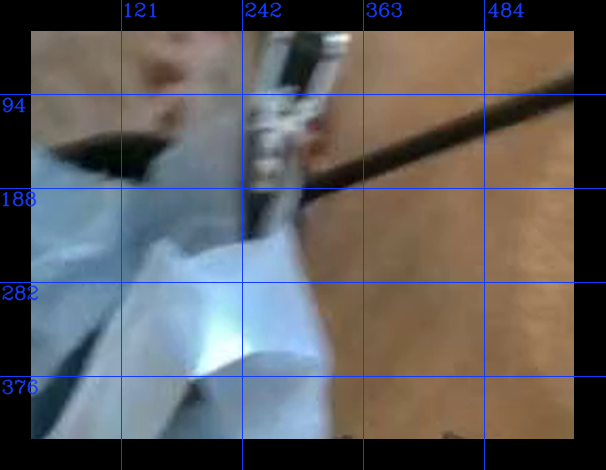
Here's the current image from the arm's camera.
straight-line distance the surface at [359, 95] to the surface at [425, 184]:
12 cm
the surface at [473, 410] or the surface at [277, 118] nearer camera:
The surface at [277, 118]
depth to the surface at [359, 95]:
78 cm
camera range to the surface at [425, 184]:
83 cm
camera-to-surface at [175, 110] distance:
70 cm
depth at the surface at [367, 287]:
81 cm
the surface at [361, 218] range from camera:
80 cm
